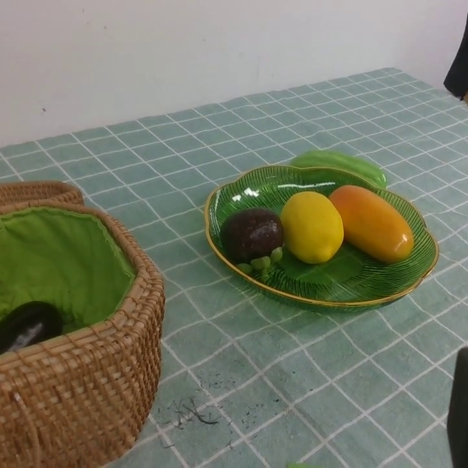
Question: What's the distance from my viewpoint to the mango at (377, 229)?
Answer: The camera depth at the mango at (377, 229) is 59.9 cm.

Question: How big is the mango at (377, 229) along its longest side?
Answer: Based on the photo, the length of the mango at (377, 229) is estimated at 10.5 cm.

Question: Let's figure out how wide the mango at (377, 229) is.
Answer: From the image, the width of the mango at (377, 229) is estimated at 5.7 cm.

